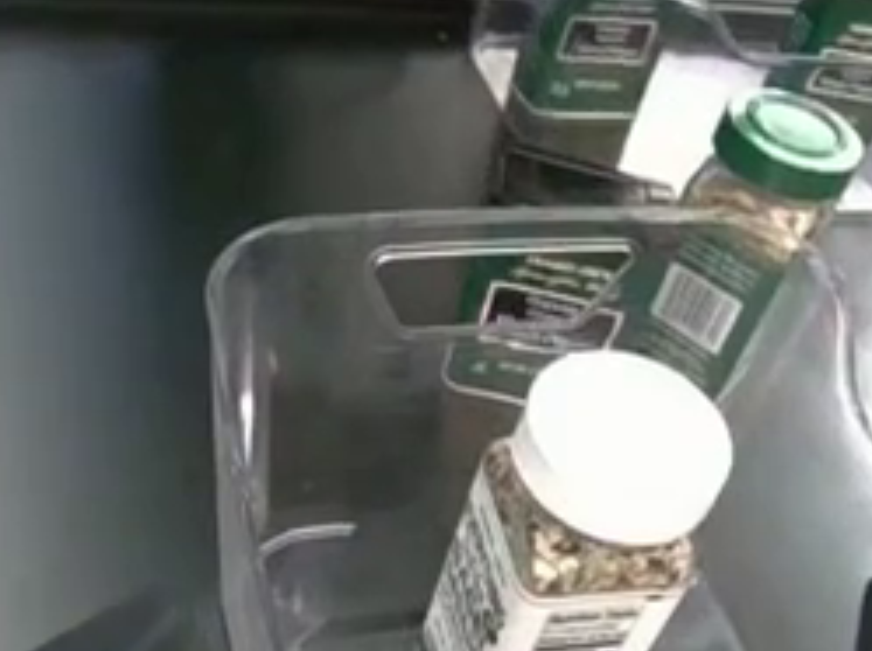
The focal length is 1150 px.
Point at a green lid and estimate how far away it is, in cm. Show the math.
Location: (786, 141)
Edges: (725, 113), (850, 175)
Span in the image = sqrt((850 - 725)^2 + (175 - 113)^2) = 140 px
Real span ≈ 4.3 cm
Distance = focal length * real span / span in the image = 1150 * 4.3 / 140 = 35.3 cm
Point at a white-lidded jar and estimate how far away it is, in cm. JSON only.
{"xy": [569, 572], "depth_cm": 24.3}
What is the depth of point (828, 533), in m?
0.39
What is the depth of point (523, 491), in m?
0.24
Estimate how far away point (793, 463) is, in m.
0.41
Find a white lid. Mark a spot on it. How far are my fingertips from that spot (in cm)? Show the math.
Where the fingertips would meet: pixel (566, 640), depth ≈ 10.9 cm
White lid: pixel (621, 449), depth ≈ 23.7 cm
Forward = object depth - fingertip depth = 23.7 - 10.9 = 12.8 cm
Right of the fingertips ≈ 2.4 cm
Down from the fingertips ≈ -1.8 cm
Straight-line distance = sqrt(forward^2 + right^2 + down^2) = sqrt(12.8^2 + 2.4^2 + (-1.8)^2) = 13.1 cm
